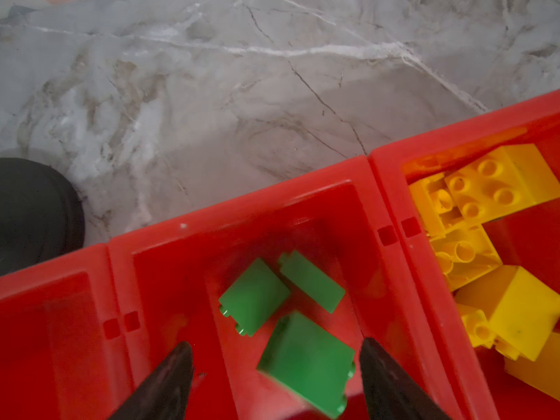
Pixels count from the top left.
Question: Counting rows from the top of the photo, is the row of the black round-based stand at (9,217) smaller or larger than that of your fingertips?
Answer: Smaller.

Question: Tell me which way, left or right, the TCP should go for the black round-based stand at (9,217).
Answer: Left.

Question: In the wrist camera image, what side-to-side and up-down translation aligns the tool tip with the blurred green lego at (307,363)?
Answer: 1.8 cm to the right, then 2.9 cm down.

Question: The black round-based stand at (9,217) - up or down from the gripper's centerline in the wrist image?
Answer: Up.

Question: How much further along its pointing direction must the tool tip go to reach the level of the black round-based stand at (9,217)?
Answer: 9.4 cm.

